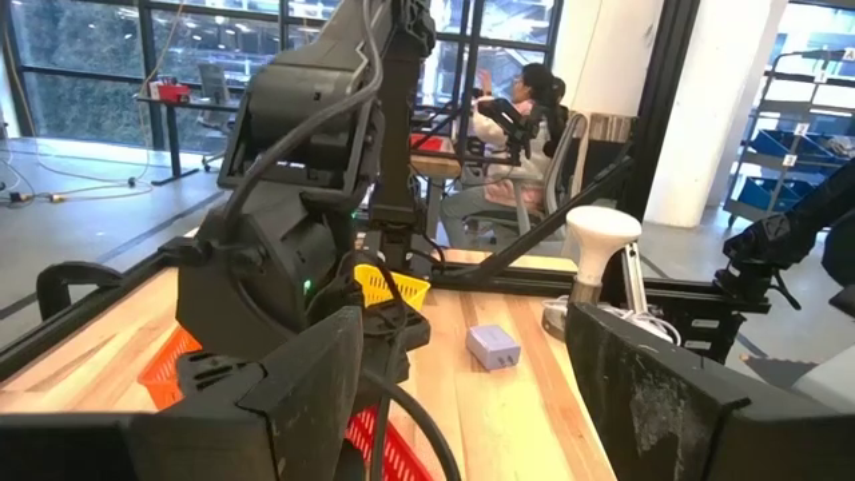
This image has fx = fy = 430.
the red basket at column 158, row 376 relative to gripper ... 0.25 m to the left, then 0.18 m down, then 0.22 m forward.
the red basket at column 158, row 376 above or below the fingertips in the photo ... Below.
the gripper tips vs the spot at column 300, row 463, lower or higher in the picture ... Higher.
